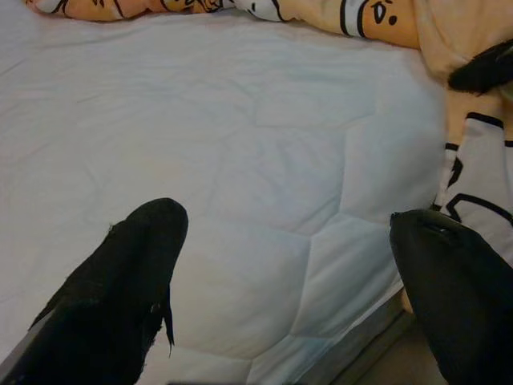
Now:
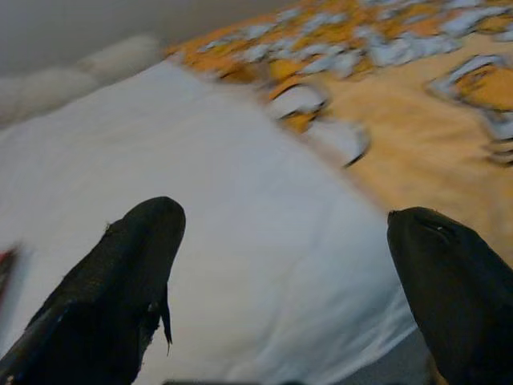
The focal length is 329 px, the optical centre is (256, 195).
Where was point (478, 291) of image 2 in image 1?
on the gripper
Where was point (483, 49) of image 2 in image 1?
out of view
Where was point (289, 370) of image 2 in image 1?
out of view
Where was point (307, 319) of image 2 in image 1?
out of view
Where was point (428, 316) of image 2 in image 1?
on the gripper
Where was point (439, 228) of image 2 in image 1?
on the gripper
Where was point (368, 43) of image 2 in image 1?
out of view
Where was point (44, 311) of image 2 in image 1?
on the gripper
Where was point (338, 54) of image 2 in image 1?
out of view
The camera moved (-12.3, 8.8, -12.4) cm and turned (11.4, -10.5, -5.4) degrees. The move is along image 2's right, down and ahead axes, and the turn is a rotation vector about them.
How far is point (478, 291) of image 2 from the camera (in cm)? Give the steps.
Same point in image 1: it moves with the camera, so can't triangulate
Depth by eye ~ 6.4 cm
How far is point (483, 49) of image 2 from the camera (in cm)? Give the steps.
Same point in image 1: out of view, so can't triangulate
Depth by eye ~ 54.3 cm
